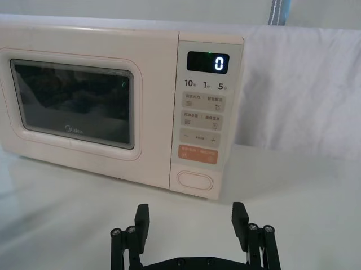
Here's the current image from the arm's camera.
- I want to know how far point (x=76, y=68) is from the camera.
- About 32.9 cm from the camera.
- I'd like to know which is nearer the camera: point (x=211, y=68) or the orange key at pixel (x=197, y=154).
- Point (x=211, y=68), it seems.
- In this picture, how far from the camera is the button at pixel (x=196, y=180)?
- The camera is 34.4 cm from the button at pixel (x=196, y=180).
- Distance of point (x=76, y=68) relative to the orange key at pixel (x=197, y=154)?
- They're about 22.1 cm apart.
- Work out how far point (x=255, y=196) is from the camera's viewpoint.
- 39.1 cm, roughly.
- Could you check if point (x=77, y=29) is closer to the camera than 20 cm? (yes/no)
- no
